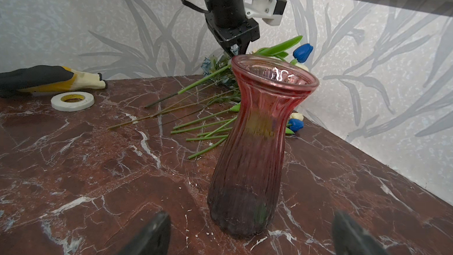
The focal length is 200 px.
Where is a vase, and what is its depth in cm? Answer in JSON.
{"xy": [275, 84], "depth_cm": 17.9}
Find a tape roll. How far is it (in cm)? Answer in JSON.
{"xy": [70, 101], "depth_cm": 44.6}
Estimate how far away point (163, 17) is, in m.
0.686
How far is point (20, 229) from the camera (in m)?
0.227
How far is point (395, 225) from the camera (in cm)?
35.4
